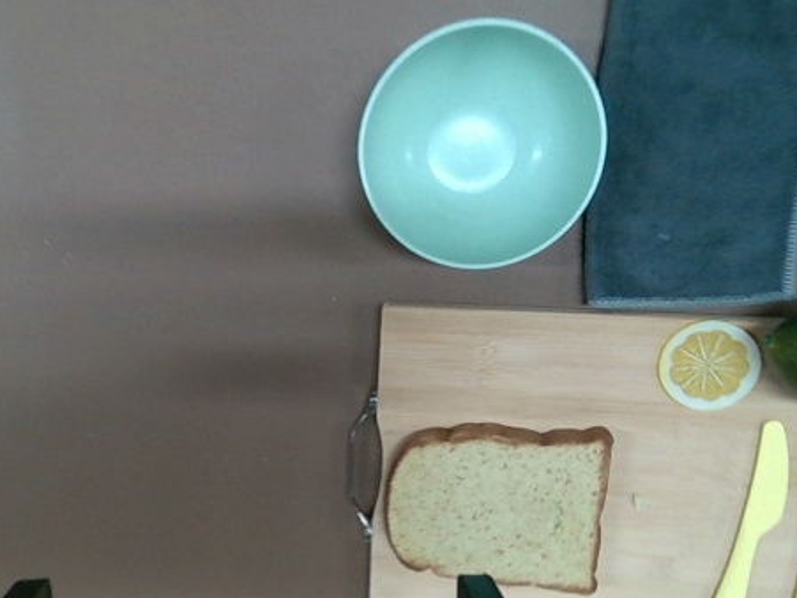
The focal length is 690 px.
Pushing the cutting board @ <527, 361> rightward: does that bring it nearer the image centre? -> no
Poking the cutting board @ <527, 361> so it moves toward the image's vertical centre line: left or right side? -> right
